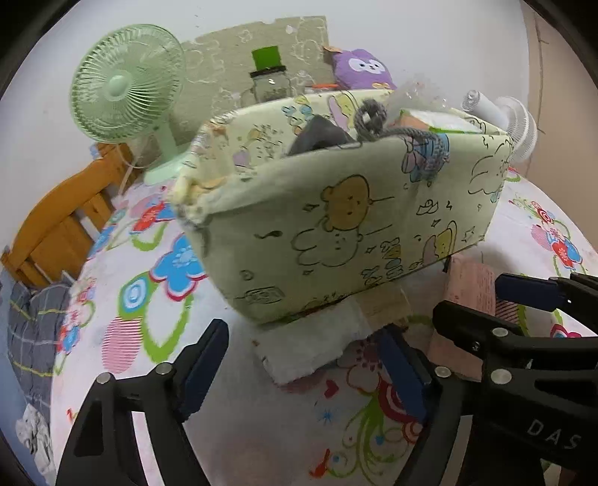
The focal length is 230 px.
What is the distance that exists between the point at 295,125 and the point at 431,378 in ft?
0.698

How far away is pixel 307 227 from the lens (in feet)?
0.277

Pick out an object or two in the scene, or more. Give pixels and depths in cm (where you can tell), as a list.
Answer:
- green fan [123, 86]
- grey checked blanket [30, 329]
- pink packet [471, 288]: 12.8 cm
- pale green cartoon-print fabric bin [336, 224]: 8.8 cm
- white cloth [318, 344]: 11.2 cm

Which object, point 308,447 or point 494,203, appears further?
point 494,203

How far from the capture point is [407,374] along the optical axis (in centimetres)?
7.3

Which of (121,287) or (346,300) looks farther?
(121,287)

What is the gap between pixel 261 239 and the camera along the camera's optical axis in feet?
0.267

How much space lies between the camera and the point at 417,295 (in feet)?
0.448

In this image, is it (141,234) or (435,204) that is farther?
(141,234)

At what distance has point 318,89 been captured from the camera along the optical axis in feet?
1.275

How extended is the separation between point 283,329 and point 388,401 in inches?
2.75

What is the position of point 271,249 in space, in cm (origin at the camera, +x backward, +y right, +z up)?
(-8.6, -1.1, 0.4)

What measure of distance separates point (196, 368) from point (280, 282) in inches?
2.04

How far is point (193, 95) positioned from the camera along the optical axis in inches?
15.57

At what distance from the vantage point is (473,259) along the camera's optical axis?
145 millimetres

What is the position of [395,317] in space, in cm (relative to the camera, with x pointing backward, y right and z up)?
(-11.7, 5.2, -3.1)

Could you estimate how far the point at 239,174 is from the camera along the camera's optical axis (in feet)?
0.221

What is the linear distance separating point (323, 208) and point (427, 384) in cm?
7.3
